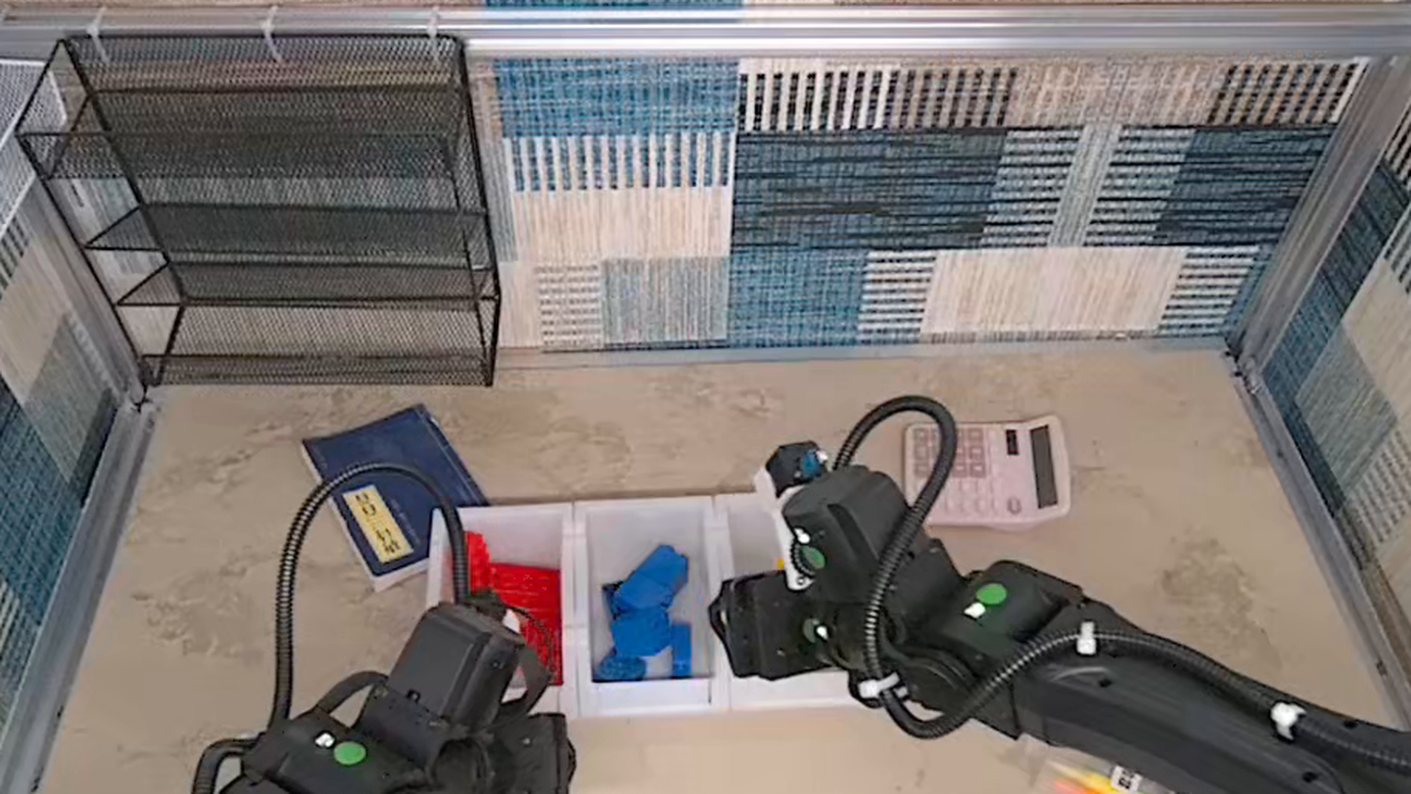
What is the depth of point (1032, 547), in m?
1.053
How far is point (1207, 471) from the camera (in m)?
1.131
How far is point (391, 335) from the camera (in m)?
1.245
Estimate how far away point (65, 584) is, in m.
1.119
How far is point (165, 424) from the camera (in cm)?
119.5
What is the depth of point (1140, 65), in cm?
102.4
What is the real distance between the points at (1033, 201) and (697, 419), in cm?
39.0
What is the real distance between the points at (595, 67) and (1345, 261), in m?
0.731
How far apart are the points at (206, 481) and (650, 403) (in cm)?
44.2
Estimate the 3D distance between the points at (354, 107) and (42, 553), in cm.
50.7
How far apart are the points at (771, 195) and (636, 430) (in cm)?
26.4
